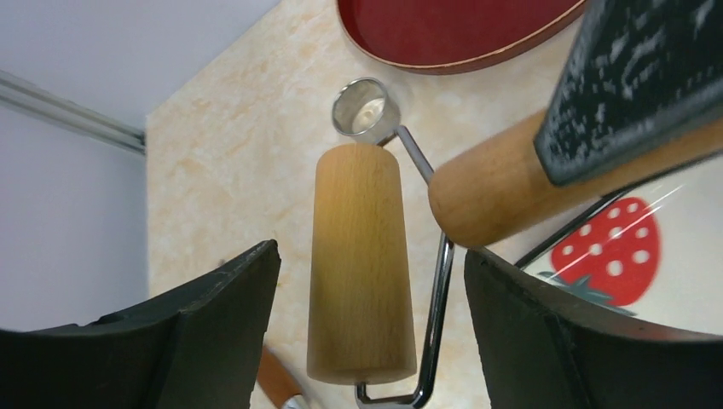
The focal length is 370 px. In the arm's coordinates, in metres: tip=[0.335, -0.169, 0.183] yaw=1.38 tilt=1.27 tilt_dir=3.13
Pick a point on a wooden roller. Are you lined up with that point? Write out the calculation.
Wooden roller: at (360, 302)
Spot straight below the gripper: (367, 252)
Gap right in the picture ≈ 0.007 m
Gap up in the picture ≈ -0.022 m
Picture right, in the arm's axes = (cos(yaw), sin(yaw)) = (cos(1.38), sin(1.38)) = (0.190, 0.982)
Picture up, in the arm's axes = (-sin(yaw), cos(yaw)) = (-0.982, 0.190)
Move = gap right × picture right + gap up × picture up = 0.007 × (0.190, 0.982) + (-0.022) × (-0.982, 0.190) = (0.023, 0.003) m
Target = tip + move = (0.335, -0.169) + (0.023, 0.003) = (0.358, -0.166) m
Distance to move = √(0.023² + 0.003²) = 0.023 m
Lined up (within 0.02 m)? 0.023 ≥ 0.02, so no
